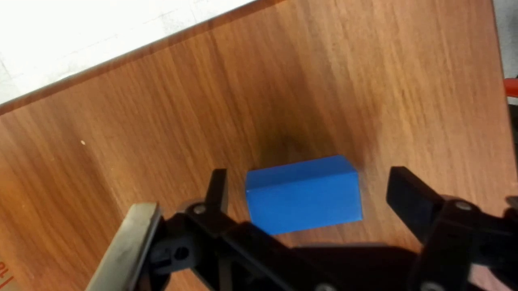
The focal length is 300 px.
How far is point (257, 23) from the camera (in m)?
0.16
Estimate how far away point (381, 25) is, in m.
0.16
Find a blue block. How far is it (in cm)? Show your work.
Position in the image: (302, 194)
Edges: (248, 205), (358, 185)
Size in the image = √((358 - 248)² + (205 - 185)²) = 112 px
Physical size ≈ 5.8 cm
Distance = focal length · physical size / size in the image = 300 · 5.8 / 112 = 15.5 cm
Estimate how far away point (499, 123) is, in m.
0.17
